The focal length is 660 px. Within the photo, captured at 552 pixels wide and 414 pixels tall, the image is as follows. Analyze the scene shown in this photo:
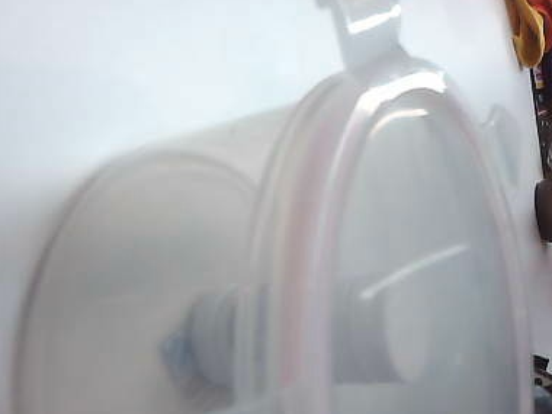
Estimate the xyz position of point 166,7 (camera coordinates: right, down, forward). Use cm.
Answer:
(-3.4, -6.3, 21.8)

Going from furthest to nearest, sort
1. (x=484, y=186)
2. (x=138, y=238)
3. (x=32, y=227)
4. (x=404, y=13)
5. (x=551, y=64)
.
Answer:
(x=551, y=64), (x=404, y=13), (x=484, y=186), (x=138, y=238), (x=32, y=227)

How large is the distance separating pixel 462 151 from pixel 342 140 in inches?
3.62

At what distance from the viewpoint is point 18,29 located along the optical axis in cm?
17.0

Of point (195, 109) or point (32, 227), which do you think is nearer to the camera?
point (32, 227)

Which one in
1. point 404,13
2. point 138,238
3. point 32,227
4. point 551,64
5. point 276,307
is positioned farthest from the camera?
point 551,64

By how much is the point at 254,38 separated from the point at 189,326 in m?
0.117

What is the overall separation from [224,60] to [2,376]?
0.134 meters

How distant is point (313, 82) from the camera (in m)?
0.296

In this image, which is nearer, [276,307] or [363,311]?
[276,307]

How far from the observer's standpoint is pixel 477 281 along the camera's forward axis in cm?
22.3

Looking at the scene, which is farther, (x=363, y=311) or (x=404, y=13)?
(x=404, y=13)

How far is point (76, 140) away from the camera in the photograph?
179 millimetres

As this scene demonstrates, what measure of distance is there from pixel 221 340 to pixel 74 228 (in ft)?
0.175

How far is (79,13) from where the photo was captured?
18.7cm

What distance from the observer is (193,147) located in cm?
21.8

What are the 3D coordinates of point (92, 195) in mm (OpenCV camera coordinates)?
(-48, -3, 180)

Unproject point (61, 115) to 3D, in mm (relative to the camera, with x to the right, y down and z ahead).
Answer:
(-55, -23, 177)

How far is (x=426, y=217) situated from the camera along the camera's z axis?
0.674 ft

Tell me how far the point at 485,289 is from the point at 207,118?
113 millimetres

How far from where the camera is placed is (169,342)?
0.196 meters

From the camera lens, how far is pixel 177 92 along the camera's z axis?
0.712 ft

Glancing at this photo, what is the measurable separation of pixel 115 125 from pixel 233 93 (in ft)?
0.201
